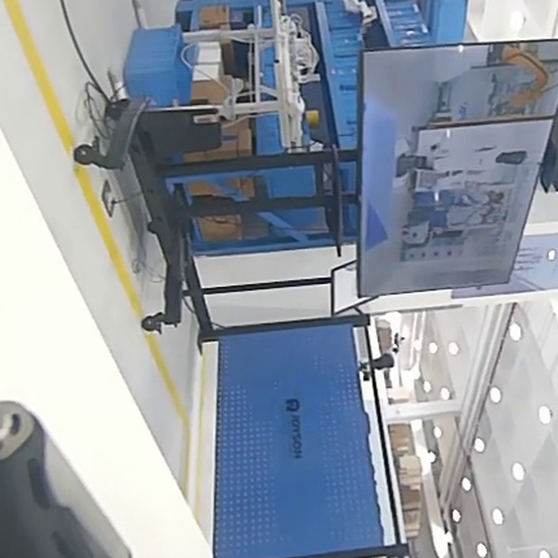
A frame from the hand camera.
For my lab report, what is the width of the blue board at (x=293, y=430) in m? Tell me briefly.

The blue board at (x=293, y=430): about 0.9 m.

How far away from the viewer does the blue board at (x=293, y=430) sit in m? Tell me briefly.

Approximately 3.8 m.

